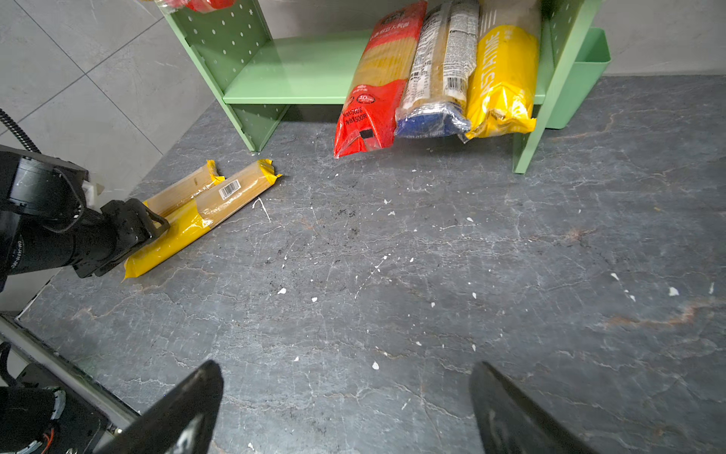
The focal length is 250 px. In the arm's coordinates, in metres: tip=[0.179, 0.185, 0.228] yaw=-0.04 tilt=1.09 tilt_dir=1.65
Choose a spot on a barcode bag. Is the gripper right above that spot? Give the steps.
Barcode bag: at (235, 197)
Going straight down, the gripper lands at: (388, 401)
Gap right in the picture: about -0.238 m
Gap up in the picture: about 0.287 m
Picture right, in the arm's axes = (cos(yaw), sin(yaw)) = (cos(-0.04), sin(-0.04)) = (0.999, -0.040)
Picture up, in the arm's axes = (-sin(yaw), cos(yaw)) = (0.040, 0.999)
Move = gap right * picture right + gap up * picture up = -0.238 * (0.999, -0.040) + 0.287 * (0.040, 0.999) = (-0.226, 0.296) m
Goal = tip + move = (0.179, 0.185) + (-0.226, 0.296) = (-0.047, 0.481) m
Distance to move = sqrt((-0.226)^2 + 0.296^2) = 0.372 m
Lined up (within 0.02 m)? 0.372 >= 0.02, so no
